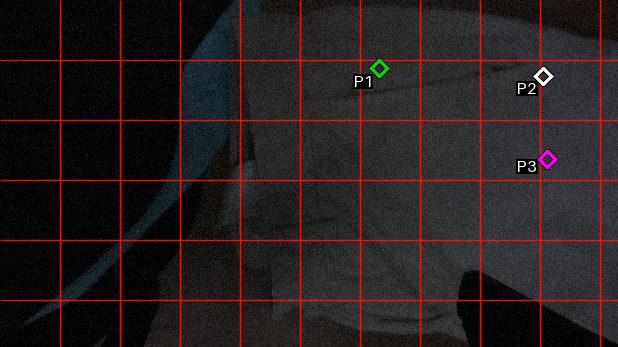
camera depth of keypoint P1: 0.254 metres.
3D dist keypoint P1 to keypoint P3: 0.182 metres.
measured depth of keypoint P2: 0.275 metres.
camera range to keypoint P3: 0.288 metres.
